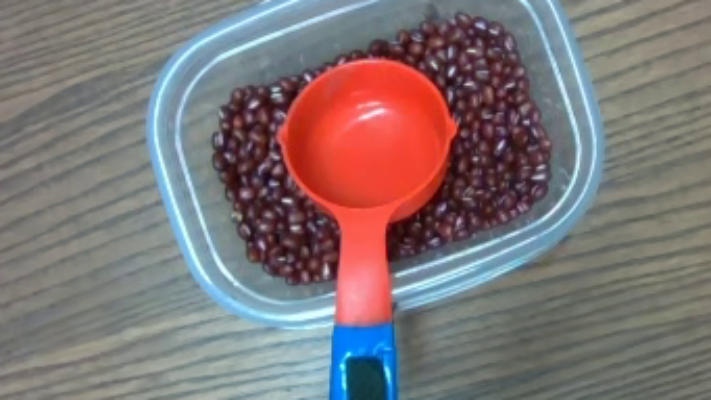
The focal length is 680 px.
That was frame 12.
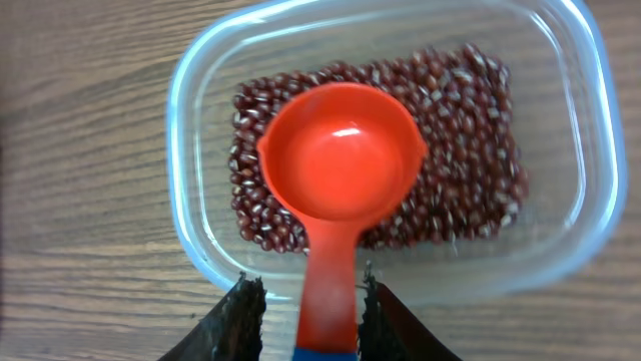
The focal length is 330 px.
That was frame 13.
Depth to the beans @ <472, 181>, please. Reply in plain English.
The beans @ <472, 181> lies at roughly 15.1 cm from the camera.
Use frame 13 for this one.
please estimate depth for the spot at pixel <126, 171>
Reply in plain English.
The depth of the spot at pixel <126, 171> is 21.4 cm.
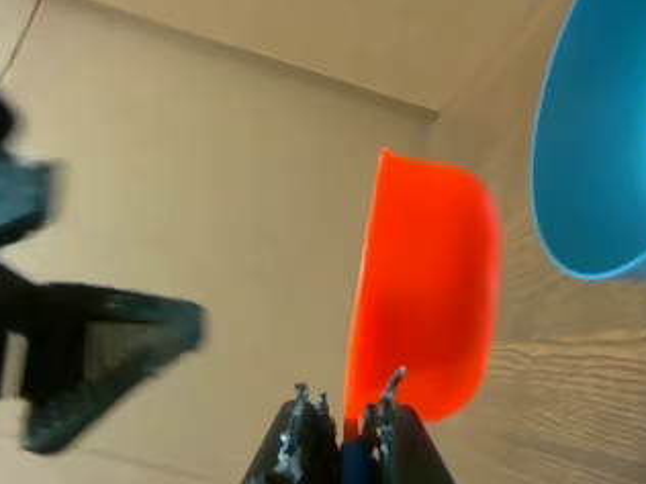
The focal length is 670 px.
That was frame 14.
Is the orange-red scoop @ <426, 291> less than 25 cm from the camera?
yes
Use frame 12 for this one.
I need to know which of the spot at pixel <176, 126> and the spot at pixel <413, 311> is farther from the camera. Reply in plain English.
Of the spot at pixel <176, 126> and the spot at pixel <413, 311>, the camera is farther from the spot at pixel <413, 311>.
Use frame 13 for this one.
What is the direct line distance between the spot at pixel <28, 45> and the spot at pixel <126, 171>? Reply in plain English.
From the spot at pixel <28, 45> to the spot at pixel <126, 171> it is 12.7 cm.
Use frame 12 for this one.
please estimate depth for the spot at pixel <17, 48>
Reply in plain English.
The camera sees the spot at pixel <17, 48> at a depth of 34.7 cm.
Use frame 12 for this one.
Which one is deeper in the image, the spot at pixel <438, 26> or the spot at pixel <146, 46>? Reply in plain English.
Between the spot at pixel <146, 46> and the spot at pixel <438, 26>, the object deeper in the scene is the spot at pixel <146, 46>.
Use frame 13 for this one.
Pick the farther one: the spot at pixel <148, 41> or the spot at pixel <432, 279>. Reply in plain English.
Depth comparison of the spot at pixel <148, 41> and the spot at pixel <432, 279>: the farther is the spot at pixel <148, 41>.
